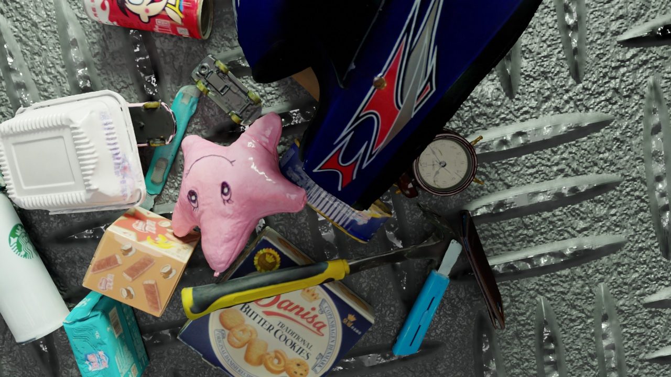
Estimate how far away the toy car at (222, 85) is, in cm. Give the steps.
Edges: (198, 64), (257, 118)
True size ≈ 9.5 cm
Size in the image = √((257 − 198)² + (118 − 64)²) = 80 px
Focal length ≈ 480 px
Depth = focal length × true size ÷ size in the image = 480 × 9.5 ÷ 80 = 57.0 cm
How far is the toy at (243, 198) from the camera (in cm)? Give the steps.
Edges: (184, 138), (228, 267)
True size ≈ 15.3 cm
Size in the image = √((228 − 184)² + (267 − 138)²) = 136 px
Depth = focal length × true size ÷ size in the image = 480 × 15.3 ÷ 136 = 54.0 cm
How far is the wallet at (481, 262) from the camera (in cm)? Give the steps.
Edges: (460, 211), (503, 328)
True size ≈ 15.1 cm
Size in the image = √((503 − 460)² + (328 − 211)²) = 125 px
Depth = focal length × true size ÷ size in the image = 480 × 15.1 ÷ 125 = 58.0 cm
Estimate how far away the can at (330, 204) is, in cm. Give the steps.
Edges: (281, 156), (379, 227)
True size ≈ 14.5 cm
Size in the image = √((379 − 281)² + (227 − 156)²) = 121 px
Depth = focal length × true size ÷ size in the image = 480 × 14.5 ÷ 121 = 57.5 cm
